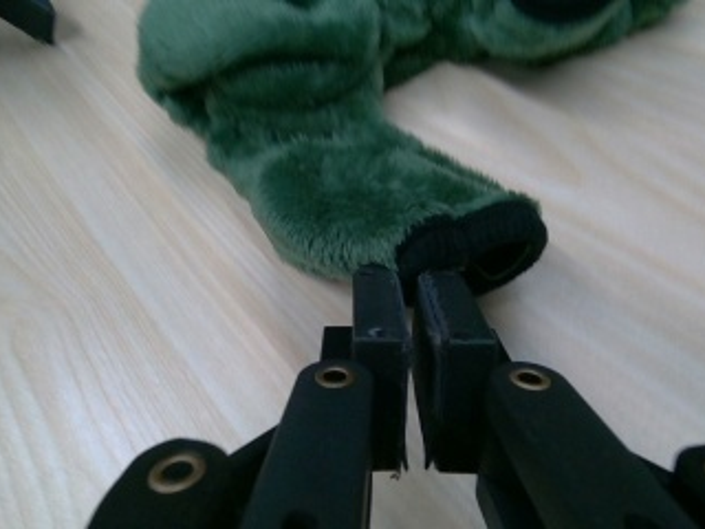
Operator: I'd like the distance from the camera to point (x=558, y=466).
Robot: 2.1 inches
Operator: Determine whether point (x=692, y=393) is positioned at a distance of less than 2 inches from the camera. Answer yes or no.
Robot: No
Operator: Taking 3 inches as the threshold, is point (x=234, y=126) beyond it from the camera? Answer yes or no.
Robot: Yes
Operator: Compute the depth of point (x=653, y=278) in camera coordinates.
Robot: 5.4 inches
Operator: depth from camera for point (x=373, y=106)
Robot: 6.9 inches
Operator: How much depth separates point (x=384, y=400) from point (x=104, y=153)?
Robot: 4.9 inches
